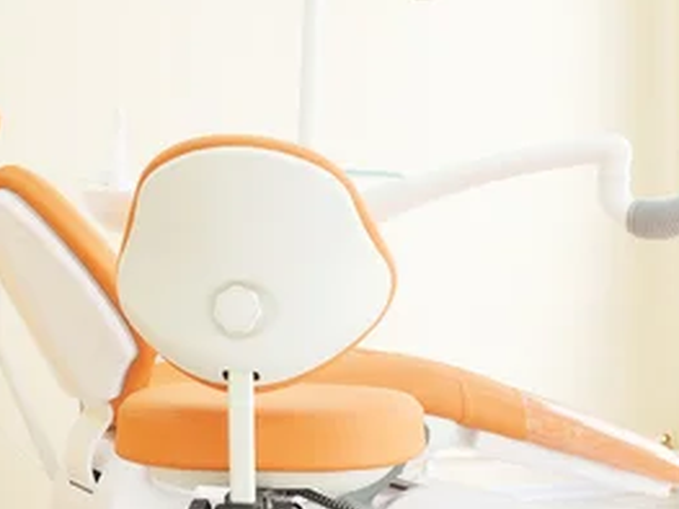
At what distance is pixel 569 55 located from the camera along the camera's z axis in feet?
17.8

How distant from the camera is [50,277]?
2.97 metres

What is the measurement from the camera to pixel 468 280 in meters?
5.26

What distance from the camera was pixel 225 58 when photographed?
4910mm

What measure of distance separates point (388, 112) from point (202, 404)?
260 cm

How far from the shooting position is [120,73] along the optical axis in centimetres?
477

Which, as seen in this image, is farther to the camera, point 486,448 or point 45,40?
point 45,40

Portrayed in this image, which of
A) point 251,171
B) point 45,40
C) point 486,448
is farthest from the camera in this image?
point 45,40

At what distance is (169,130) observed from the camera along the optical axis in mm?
4828

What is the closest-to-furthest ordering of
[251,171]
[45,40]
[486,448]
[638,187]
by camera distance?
[251,171]
[486,448]
[45,40]
[638,187]

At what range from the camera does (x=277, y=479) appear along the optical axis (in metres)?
2.59

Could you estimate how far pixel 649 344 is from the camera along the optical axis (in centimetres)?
556

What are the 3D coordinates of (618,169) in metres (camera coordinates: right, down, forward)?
(0.46, -0.14, 2.87)

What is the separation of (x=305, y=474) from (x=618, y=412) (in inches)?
122

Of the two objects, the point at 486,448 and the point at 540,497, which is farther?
the point at 540,497

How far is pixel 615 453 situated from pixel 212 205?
1417mm

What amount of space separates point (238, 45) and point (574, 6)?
1.15 m

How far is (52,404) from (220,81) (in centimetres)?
102

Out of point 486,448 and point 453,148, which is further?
point 453,148

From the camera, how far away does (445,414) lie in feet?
10.9

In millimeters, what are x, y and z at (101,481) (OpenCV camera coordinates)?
(-426, 407, 3078)

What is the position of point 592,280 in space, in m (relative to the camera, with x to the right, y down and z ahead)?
(0.80, 0.08, 5.47)

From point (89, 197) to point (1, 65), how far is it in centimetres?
123
